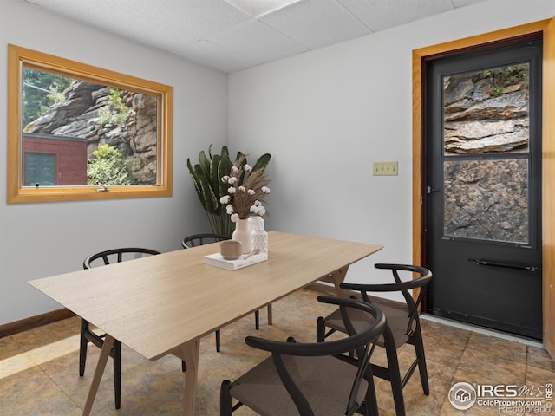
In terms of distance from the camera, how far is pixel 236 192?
6.26 ft

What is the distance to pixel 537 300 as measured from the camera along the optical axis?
8.34 ft

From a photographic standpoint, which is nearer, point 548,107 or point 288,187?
point 548,107

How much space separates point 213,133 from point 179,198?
943 millimetres

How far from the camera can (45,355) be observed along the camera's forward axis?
2334 mm

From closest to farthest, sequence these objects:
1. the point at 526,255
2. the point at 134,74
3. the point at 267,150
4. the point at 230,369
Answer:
the point at 230,369 → the point at 526,255 → the point at 134,74 → the point at 267,150

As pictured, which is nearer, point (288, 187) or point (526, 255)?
point (526, 255)

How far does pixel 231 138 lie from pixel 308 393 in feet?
11.8

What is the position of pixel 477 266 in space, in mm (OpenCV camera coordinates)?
(1669, 489, 2787)

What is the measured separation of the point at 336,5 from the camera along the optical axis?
2658mm

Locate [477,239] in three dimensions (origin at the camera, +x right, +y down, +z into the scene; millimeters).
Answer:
(1663, 263, 2777)

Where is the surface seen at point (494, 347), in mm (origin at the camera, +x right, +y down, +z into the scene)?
(1591, 1026, 2445)

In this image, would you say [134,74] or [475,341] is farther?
[134,74]

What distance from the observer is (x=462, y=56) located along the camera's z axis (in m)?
2.79

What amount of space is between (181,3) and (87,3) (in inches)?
29.1

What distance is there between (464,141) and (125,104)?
3.23 meters

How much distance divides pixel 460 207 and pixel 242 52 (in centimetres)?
268

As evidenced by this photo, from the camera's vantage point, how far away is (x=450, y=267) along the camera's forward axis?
115 inches

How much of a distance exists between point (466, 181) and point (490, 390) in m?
1.58

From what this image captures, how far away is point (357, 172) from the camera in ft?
10.8

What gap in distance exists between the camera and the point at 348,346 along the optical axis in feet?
3.19

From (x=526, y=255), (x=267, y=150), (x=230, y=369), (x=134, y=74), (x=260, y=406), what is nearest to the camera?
(x=260, y=406)

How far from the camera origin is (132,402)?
1.85 m
